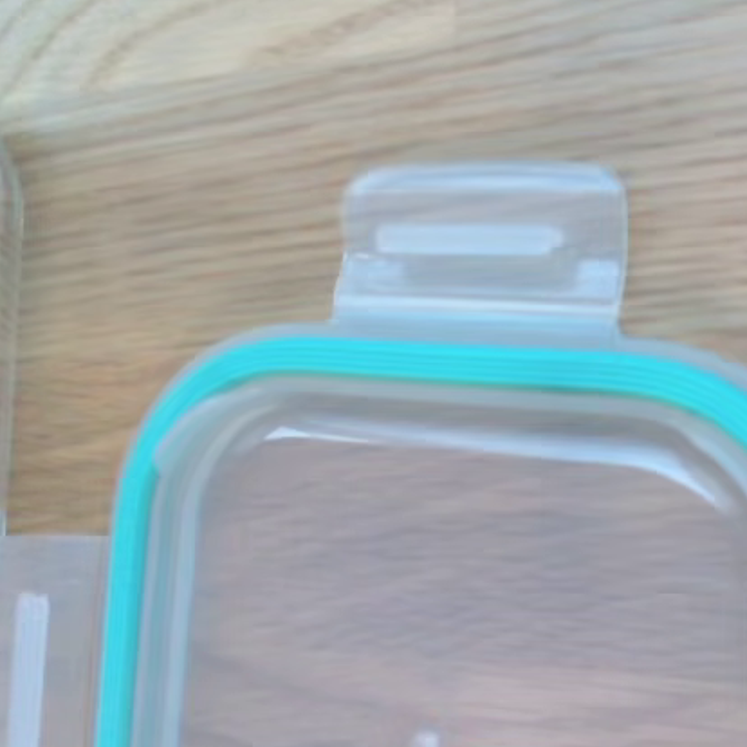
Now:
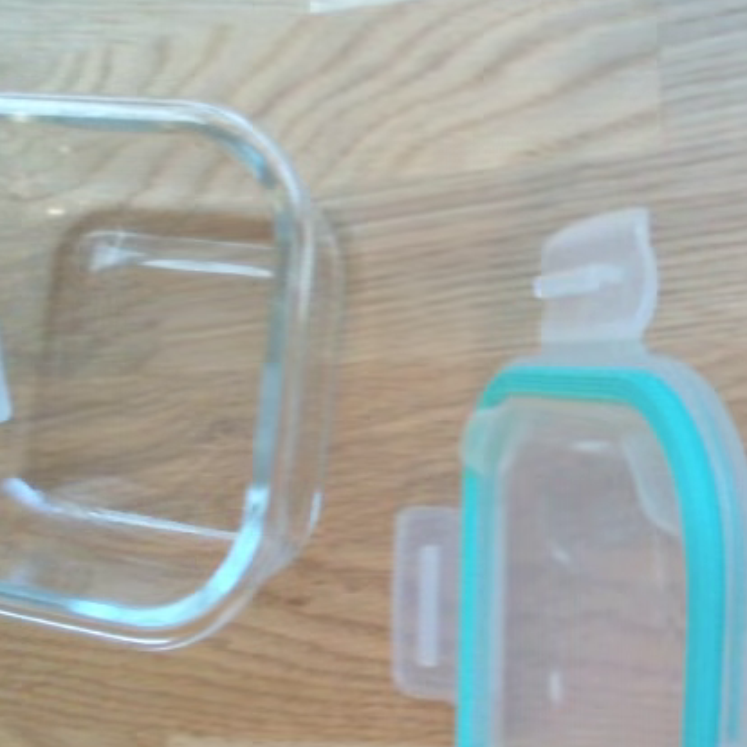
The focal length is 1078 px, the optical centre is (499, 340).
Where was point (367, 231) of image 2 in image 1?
[59, 168]
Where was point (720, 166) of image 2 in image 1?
[536, 67]
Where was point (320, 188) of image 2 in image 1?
[4, 106]
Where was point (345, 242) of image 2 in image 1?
[30, 184]
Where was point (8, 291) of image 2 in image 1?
out of view
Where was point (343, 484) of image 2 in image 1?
[15, 532]
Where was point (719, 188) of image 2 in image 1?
[532, 101]
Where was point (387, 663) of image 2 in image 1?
out of view
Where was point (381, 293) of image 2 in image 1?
[73, 257]
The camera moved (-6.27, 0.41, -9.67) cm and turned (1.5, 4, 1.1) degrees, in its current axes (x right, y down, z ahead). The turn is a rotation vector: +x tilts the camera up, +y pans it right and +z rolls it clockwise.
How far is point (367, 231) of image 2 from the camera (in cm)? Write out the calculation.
Same point in image 1: (59, 168)
Lens distortion: small
Corrected for the turn = (59, 168) rotated by (-1.5, -4, -1.1) degrees = (-33, 201)
Parallax in x = -33 - 367 = -400 px
Pixels from centre = -33 - 499 = -532 px
Depth = (focal length * move right - pixels from centre * move ahead) / parallax = (1078 * (-6.27) - (-532) * (-9.67)) / (-400) = (-6759.06 - 5144.44) / (-400) = -11903.5 / (-400) = 29.8 cm
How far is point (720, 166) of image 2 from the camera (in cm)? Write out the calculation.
Same point in image 1: (536, 67)
Lens distortion: small
Corrected for the turn = (536, 67) rotated by (-1.5, -4, -1.1) degrees = (456, 97)
Parallax in x = 456 - 720 = -264 px
Pixels from centre = 456 - 499 = -43 px
Depth = (focal length * move right - pixels from centre * move ahead) / parallax = (1078 * (-6.27) - (-43) * (-9.67)) / (-264) = (-6759.06 - 415.81) / (-264) = -7174.87 / (-264) = 27.2 cm
